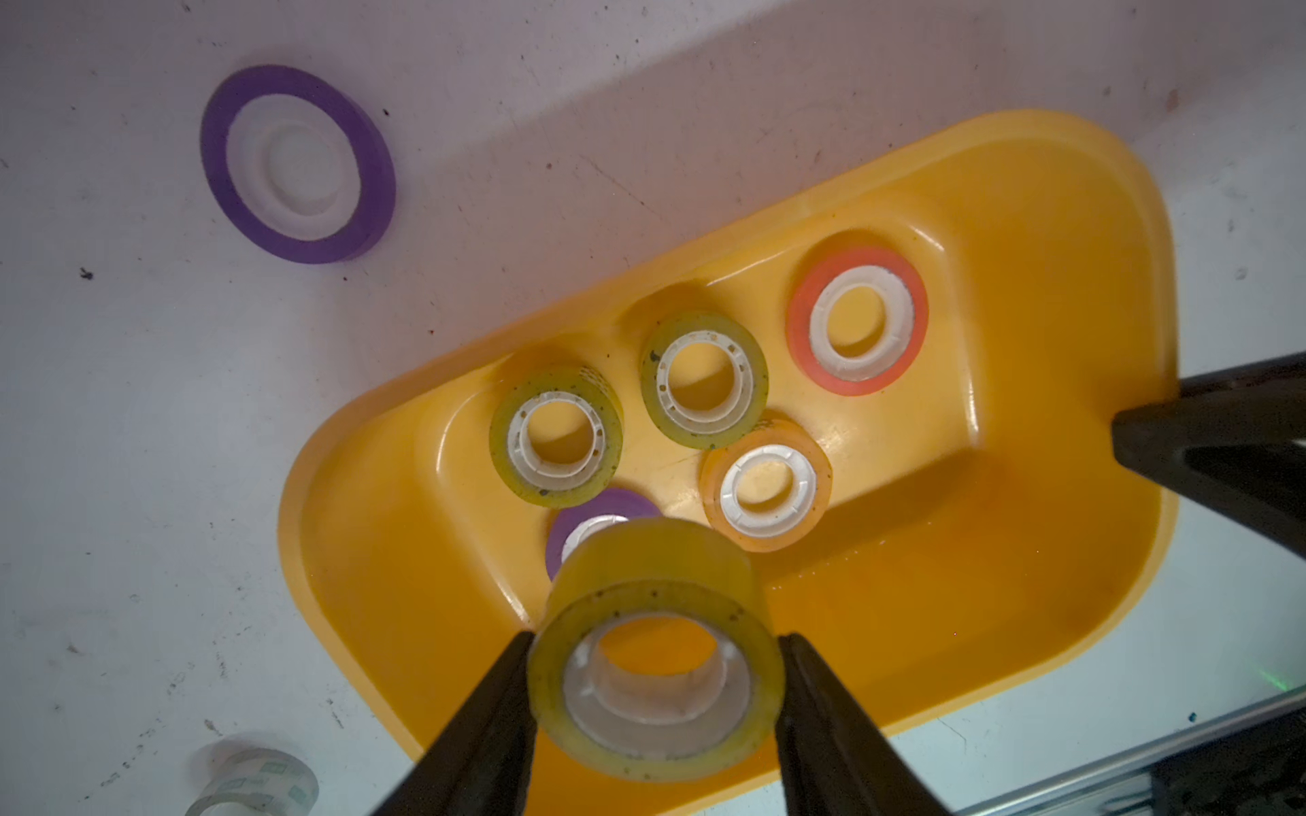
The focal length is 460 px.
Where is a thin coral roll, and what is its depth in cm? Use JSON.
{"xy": [798, 325], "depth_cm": 17.0}
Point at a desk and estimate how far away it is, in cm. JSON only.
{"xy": [141, 424], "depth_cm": 17.1}
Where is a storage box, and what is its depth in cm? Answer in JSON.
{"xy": [918, 565], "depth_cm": 18.9}
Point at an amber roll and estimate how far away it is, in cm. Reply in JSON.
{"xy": [777, 433], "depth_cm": 17.9}
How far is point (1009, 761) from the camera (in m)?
0.261
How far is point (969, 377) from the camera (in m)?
0.187
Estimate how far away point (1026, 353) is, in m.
0.163
